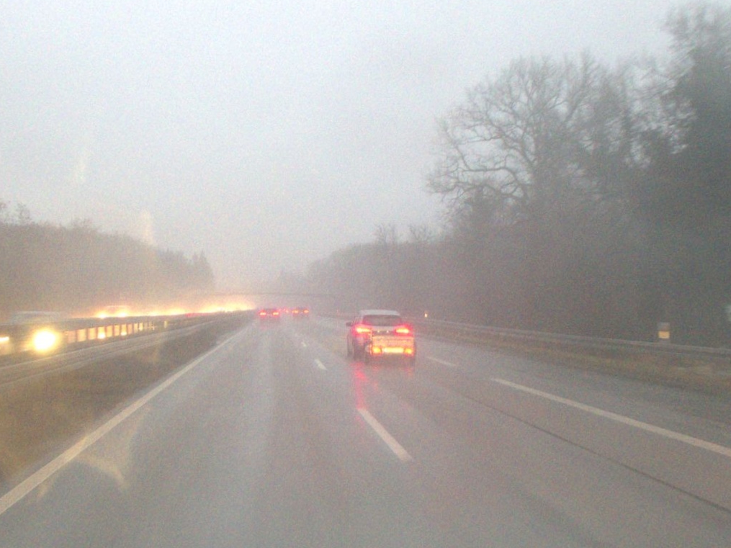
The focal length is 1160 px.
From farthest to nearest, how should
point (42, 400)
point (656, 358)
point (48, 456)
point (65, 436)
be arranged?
point (656, 358)
point (42, 400)
point (65, 436)
point (48, 456)

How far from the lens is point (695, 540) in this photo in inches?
319

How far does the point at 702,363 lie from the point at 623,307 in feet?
7.98

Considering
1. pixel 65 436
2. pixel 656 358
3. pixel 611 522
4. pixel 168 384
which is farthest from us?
pixel 656 358

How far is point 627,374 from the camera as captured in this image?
3140 cm

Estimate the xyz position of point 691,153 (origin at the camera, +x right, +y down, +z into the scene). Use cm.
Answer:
(1716, -604, 6279)

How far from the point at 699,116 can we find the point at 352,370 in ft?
116

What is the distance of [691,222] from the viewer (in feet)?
203

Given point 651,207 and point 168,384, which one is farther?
point 651,207

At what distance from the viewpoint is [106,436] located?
1370 centimetres

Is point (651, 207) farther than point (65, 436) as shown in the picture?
Yes

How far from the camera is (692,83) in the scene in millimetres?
59703

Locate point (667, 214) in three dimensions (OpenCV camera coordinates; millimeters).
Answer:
(15575, -2914, 61389)

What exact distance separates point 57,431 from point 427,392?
1912 cm

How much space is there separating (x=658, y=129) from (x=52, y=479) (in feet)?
182

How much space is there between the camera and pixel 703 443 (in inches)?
571

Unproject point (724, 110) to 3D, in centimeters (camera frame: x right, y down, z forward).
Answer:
(1812, -785, 6028)

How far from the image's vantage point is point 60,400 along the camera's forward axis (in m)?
16.7

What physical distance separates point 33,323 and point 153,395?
17.3m

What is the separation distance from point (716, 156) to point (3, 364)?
170 ft

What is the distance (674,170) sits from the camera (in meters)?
62.8

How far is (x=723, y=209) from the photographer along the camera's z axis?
62.3 meters
